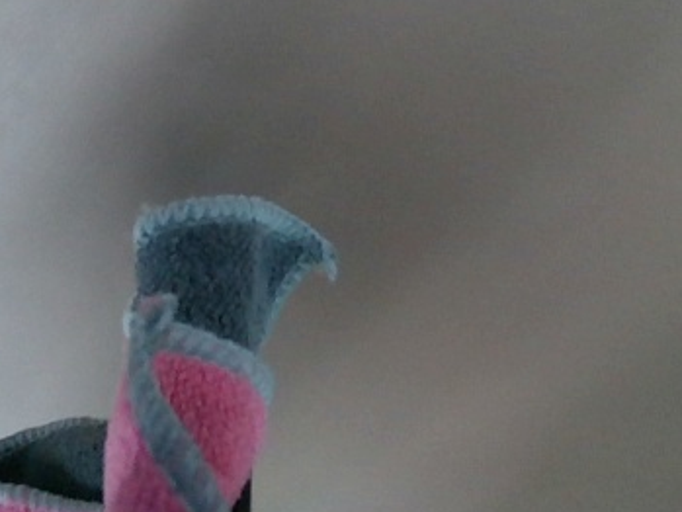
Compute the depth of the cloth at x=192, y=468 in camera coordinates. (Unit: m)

I'd estimate 0.109 metres.

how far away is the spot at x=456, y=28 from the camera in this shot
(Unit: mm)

397 millimetres or so.

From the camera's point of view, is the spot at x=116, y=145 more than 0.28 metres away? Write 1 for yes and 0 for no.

1

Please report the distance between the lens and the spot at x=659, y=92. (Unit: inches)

Somewhere near 16.7 inches.

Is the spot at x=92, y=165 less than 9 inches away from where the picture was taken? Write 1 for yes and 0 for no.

0

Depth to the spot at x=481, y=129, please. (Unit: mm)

The camera is 436 millimetres from the spot at x=481, y=129.

